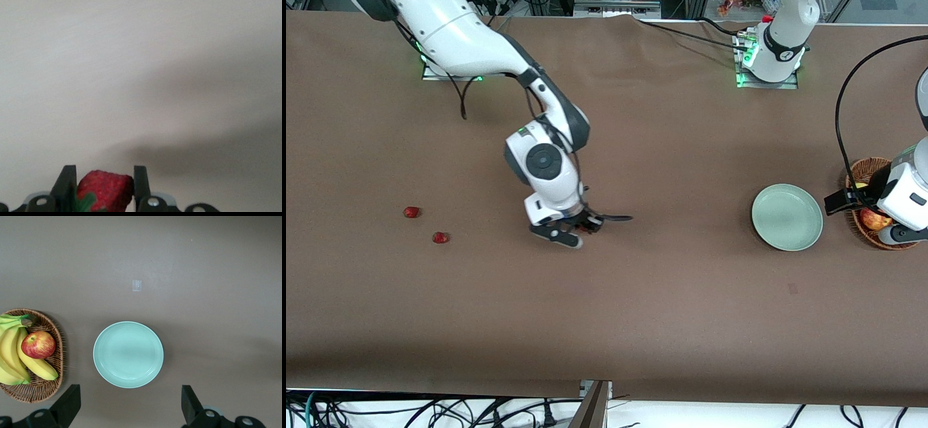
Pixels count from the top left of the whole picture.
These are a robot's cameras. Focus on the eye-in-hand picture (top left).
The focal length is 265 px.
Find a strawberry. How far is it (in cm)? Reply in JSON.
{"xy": [105, 195], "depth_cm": 13.0}
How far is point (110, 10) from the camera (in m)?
0.204
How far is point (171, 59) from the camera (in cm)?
20.0
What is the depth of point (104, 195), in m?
0.130
